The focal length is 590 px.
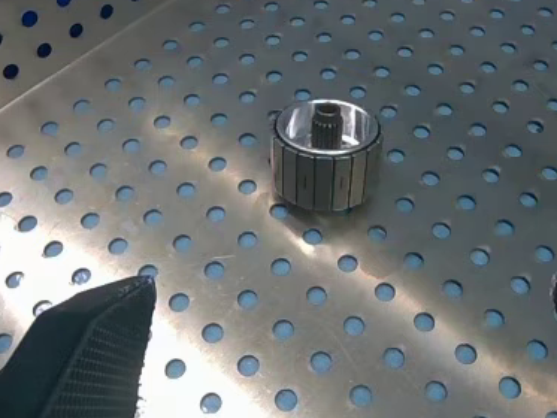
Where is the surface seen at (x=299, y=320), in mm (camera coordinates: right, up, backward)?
(7, -37, -198)

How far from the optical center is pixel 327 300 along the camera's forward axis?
0.662ft

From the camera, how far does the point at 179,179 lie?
229 millimetres

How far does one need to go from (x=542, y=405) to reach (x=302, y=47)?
0.176m

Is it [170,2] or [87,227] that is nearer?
[87,227]

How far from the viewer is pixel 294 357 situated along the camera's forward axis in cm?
19.1

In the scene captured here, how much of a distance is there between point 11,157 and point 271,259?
11.2 centimetres

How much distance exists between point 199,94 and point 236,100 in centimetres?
1.6

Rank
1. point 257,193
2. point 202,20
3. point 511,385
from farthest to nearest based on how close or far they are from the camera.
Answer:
point 202,20
point 257,193
point 511,385

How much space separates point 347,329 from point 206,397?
51 millimetres

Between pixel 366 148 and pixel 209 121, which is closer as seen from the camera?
pixel 366 148

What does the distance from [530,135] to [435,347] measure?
104mm

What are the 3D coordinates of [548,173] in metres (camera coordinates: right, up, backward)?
(0.107, 0.014, -0.232)

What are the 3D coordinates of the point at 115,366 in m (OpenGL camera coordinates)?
(-0.023, -0.022, -0.083)

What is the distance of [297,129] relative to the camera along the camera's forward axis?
0.218 meters

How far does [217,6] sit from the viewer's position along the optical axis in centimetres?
28.3

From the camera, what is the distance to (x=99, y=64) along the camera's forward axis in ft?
0.857

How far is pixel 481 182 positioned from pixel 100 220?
0.475ft

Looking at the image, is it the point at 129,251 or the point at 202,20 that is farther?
the point at 202,20

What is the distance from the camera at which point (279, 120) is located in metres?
0.212

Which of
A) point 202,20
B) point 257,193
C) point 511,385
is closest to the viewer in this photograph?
point 511,385

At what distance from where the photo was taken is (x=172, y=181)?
9.00 inches

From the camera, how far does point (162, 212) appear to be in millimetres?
221
